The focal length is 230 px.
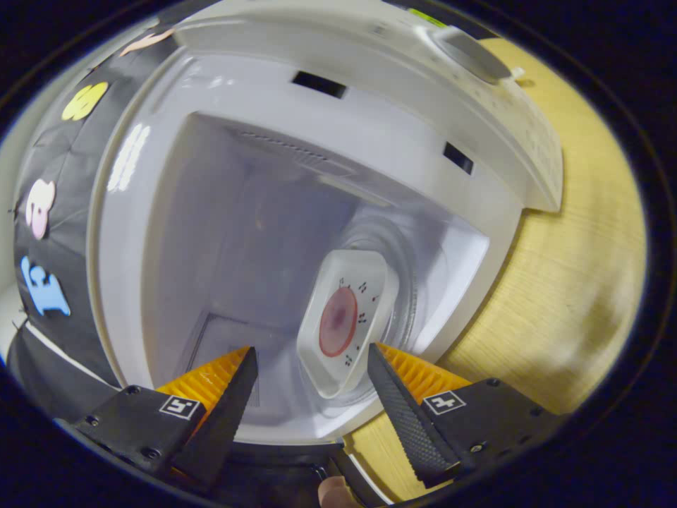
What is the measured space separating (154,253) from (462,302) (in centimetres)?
17.9

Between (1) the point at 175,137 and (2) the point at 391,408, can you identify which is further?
(2) the point at 391,408

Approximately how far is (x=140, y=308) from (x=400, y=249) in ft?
0.67

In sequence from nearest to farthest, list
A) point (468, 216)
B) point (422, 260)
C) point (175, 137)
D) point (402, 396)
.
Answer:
1. point (175, 137)
2. point (402, 396)
3. point (468, 216)
4. point (422, 260)

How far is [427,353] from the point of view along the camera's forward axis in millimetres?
146

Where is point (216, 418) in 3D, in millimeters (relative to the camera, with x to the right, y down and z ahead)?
(-43, 72, 55)

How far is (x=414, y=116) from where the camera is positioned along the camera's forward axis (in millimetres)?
82

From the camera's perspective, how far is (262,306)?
1.326 feet

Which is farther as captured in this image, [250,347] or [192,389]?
[250,347]

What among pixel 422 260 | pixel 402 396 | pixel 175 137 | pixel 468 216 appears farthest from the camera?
pixel 422 260

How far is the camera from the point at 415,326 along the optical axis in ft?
0.52

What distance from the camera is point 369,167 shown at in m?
0.09

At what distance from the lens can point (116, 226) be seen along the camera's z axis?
0.06 meters

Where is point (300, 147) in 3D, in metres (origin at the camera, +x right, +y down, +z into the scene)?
(-0.016, -0.055, 0.092)

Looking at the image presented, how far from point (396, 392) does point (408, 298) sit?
9.7 centimetres

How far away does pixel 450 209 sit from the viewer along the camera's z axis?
0.11m

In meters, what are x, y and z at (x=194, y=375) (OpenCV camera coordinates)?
(-0.071, 0.072, 0.084)

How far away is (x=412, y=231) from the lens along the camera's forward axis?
202 mm

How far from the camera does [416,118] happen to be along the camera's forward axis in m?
0.08

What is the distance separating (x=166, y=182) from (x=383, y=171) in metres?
0.09

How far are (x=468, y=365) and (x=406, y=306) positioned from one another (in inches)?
3.19

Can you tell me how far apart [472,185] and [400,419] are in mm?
137

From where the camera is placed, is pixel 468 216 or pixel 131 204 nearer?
pixel 131 204
